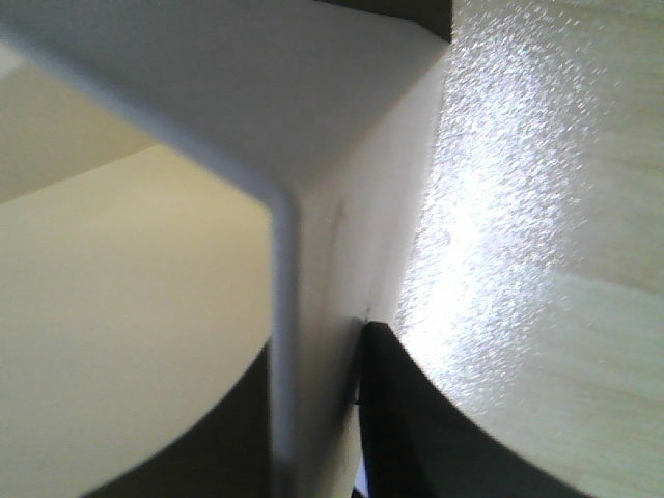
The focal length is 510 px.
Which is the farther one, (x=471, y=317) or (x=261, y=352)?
(x=471, y=317)

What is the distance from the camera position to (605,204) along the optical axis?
1.700 ft

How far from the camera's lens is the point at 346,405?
0.108 metres

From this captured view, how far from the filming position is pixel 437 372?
630mm

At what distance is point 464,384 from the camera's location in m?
0.626

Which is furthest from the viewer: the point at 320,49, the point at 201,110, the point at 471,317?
the point at 471,317

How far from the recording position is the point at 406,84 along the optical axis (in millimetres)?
105

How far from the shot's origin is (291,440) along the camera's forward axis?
0.089 meters

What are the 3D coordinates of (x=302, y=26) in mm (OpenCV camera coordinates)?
(-7, -43, 109)

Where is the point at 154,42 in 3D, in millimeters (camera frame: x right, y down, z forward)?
(-25, -26, 71)

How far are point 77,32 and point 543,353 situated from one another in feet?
1.999

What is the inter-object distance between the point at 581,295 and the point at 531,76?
0.237 metres

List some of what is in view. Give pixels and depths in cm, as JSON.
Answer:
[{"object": "bin wall", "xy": [341, 155], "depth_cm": 6.4}]

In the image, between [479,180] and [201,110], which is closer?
[201,110]

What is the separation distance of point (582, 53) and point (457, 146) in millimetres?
138

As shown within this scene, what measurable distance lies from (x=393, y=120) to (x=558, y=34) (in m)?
0.461

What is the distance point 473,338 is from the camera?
23.69 inches

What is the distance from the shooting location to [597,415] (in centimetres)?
59.8
